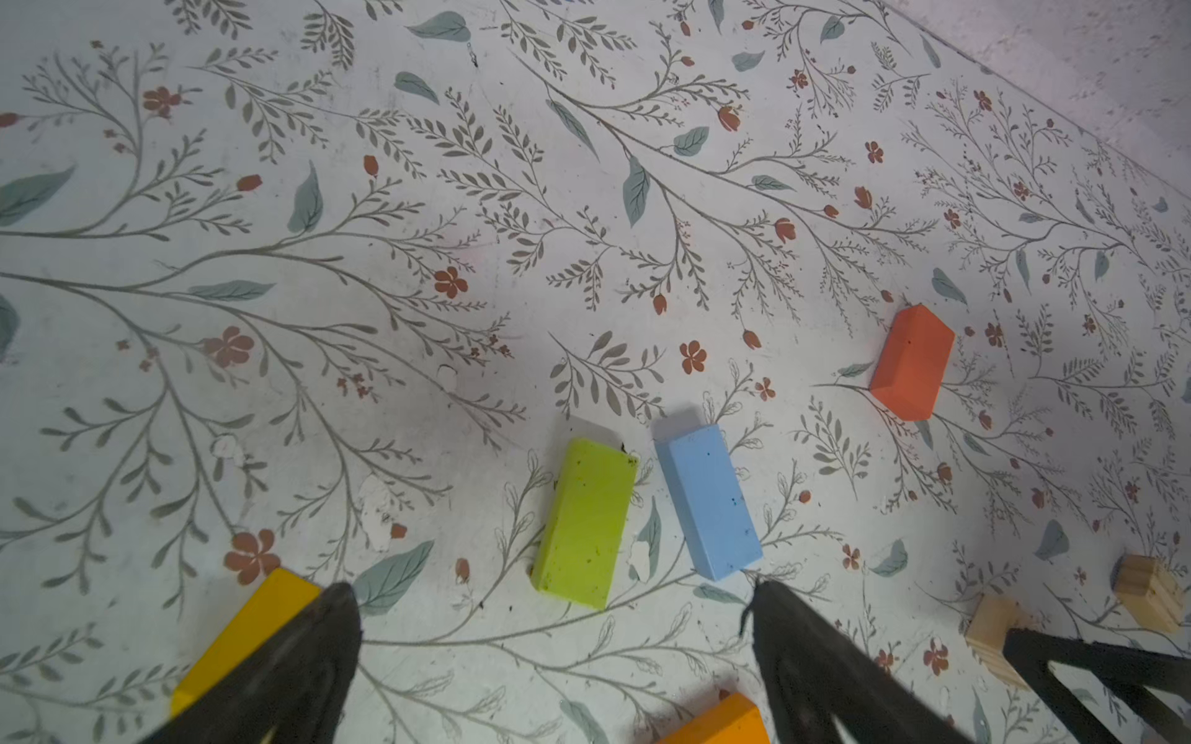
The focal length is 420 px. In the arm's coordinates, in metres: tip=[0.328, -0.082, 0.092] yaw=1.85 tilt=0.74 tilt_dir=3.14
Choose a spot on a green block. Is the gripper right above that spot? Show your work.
Green block: at (593, 491)
Going straight down, the gripper lands at: (505, 547)
Offset right in the picture: about 0.034 m
Offset up in the picture: about 0.021 m
Picture right, in the arm's axes = (cos(yaw), sin(yaw)) = (cos(1.85), sin(1.85)) = (-0.276, 0.961)
Picture up, in the arm's axes = (-sin(yaw), cos(yaw)) = (-0.961, -0.276)
Move = offset right * picture right + offset up * picture up = 0.034 * (-0.276, 0.961) + 0.021 * (-0.961, -0.276) = (-0.030, 0.027) m
Goal = tip + move = (0.328, -0.082) + (-0.030, 0.027) = (0.298, -0.055) m
Distance to move = sqrt((-0.030)^2 + 0.027^2) = 0.040 m
Lined up (within 0.02 m)? 0.040 >= 0.02, so no
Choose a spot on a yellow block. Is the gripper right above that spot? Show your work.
Yellow block: at (287, 593)
Going straight down, the gripper lands at: (505, 547)
Offset right in the picture: about -0.079 m
Offset up in the picture: about -0.011 m
Picture right, in the arm's axes = (cos(yaw), sin(yaw)) = (cos(1.85), sin(1.85)) = (-0.276, 0.961)
Picture up, in the arm's axes = (-sin(yaw), cos(yaw)) = (-0.961, -0.276)
Move = offset right * picture right + offset up * picture up = -0.079 * (-0.276, 0.961) + (-0.011) * (-0.961, -0.276) = (0.032, -0.073) m
Goal = tip + move = (0.328, -0.082) + (0.032, -0.073) = (0.360, -0.155) m
Distance to move = sqrt(0.032^2 + (-0.073)^2) = 0.080 m
Lined up (within 0.02 m)? 0.080 >= 0.02, so no
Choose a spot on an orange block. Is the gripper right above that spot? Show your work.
Orange block: at (907, 378)
Going straight down, the gripper lands at: (505, 547)
Offset right in the picture: about 0.226 m
Offset up in the picture: about 0.077 m
Picture right, in the arm's axes = (cos(yaw), sin(yaw)) = (cos(1.85), sin(1.85)) = (-0.276, 0.961)
Picture up, in the arm's axes = (-sin(yaw), cos(yaw)) = (-0.961, -0.276)
Move = offset right * picture right + offset up * picture up = 0.226 * (-0.276, 0.961) + 0.077 * (-0.961, -0.276) = (-0.136, 0.196) m
Goal = tip + move = (0.328, -0.082) + (-0.136, 0.196) = (0.192, 0.114) m
Distance to move = sqrt((-0.136)^2 + 0.196^2) = 0.239 m
Lined up (within 0.02 m)? 0.239 >= 0.02, so no
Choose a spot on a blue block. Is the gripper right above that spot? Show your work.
Blue block: at (696, 463)
Going straight down, the gripper lands at: (505, 547)
Offset right in the picture: about 0.085 m
Offset up in the picture: about 0.033 m
Picture right, in the arm's axes = (cos(yaw), sin(yaw)) = (cos(1.85), sin(1.85)) = (-0.276, 0.961)
Picture up, in the arm's axes = (-sin(yaw), cos(yaw)) = (-0.961, -0.276)
Move = offset right * picture right + offset up * picture up = 0.085 * (-0.276, 0.961) + 0.033 * (-0.961, -0.276) = (-0.055, 0.073) m
Goal = tip + move = (0.328, -0.082) + (-0.055, 0.073) = (0.273, -0.009) m
Distance to move = sqrt((-0.055)^2 + 0.073^2) = 0.091 m
Lined up (within 0.02 m)? 0.091 >= 0.02, so no
